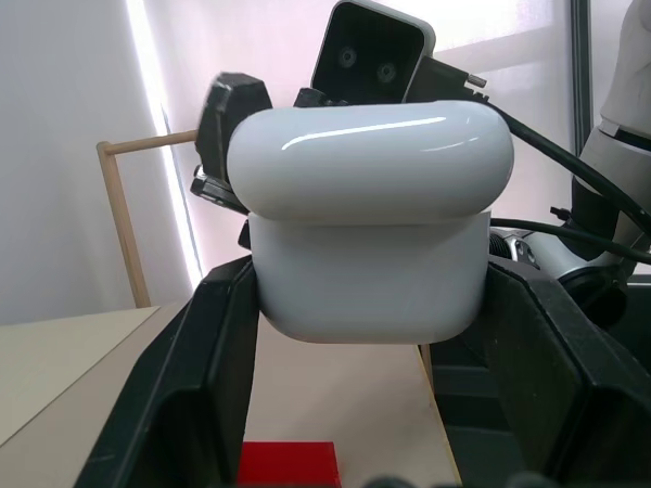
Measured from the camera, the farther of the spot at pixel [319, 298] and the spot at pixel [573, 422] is the spot at pixel [319, 298].
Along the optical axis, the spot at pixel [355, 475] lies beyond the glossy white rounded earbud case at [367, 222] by 0.194 metres.
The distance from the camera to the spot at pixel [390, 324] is 0.089 metres.
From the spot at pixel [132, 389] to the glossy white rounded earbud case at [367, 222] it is 0.048 metres.
